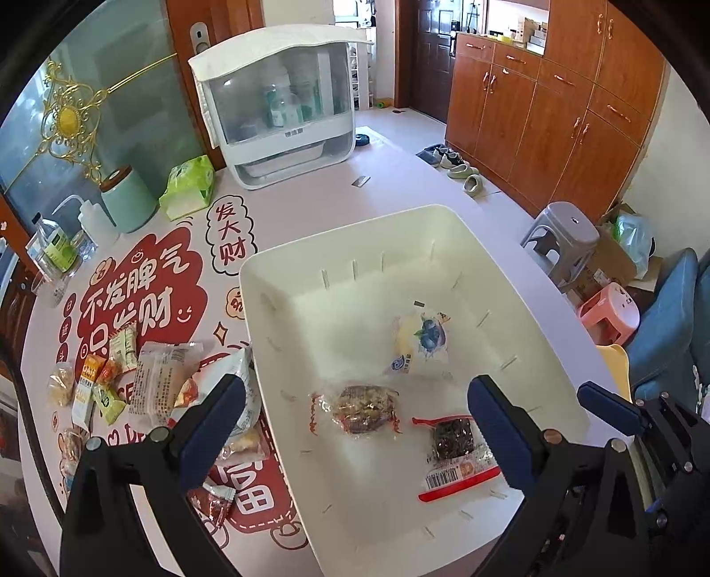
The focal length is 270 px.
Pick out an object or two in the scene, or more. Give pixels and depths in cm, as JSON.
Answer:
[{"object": "green tissue pack", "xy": [189, 187], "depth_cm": 39.9}, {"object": "mint canister", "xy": [129, 200], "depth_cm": 38.7}, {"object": "white bin", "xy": [337, 249], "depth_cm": 28.7}, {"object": "blueberry packet", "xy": [422, 340], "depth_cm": 24.2}, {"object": "white sterilizer cabinet", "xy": [284, 102], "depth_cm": 35.5}]

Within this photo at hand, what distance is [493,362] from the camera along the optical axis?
0.27m

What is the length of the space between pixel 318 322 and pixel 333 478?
6.59 inches

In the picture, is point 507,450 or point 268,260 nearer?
point 507,450

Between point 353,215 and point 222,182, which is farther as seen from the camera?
point 222,182

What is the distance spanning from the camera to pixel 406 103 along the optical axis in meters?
2.45

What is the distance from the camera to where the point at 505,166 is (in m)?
1.43

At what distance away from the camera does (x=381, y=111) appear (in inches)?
94.51

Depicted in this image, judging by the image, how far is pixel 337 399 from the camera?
241mm

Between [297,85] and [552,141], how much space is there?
1.47 m

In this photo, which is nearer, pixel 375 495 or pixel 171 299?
pixel 375 495

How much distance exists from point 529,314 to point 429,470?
0.559 feet

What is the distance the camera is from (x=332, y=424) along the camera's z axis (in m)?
0.24

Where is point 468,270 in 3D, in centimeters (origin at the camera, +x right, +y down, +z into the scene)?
(12.8, -3.4, 28.3)

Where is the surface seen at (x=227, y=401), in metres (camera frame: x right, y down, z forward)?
(-0.048, 0.039, 0.092)

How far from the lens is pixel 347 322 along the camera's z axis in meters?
0.30

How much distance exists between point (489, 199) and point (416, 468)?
5.671ft

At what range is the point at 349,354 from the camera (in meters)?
0.28
